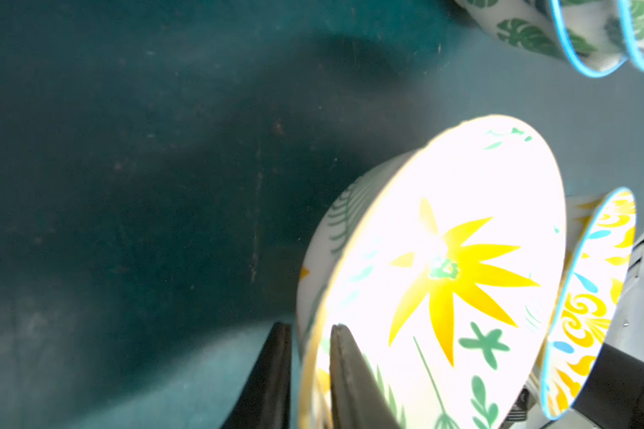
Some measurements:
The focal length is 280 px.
the yellow-flower bowl located at (x=437, y=267) left or right of hand	right
camera range to the yellow-flower bowl located at (x=437, y=267) (mm)	142
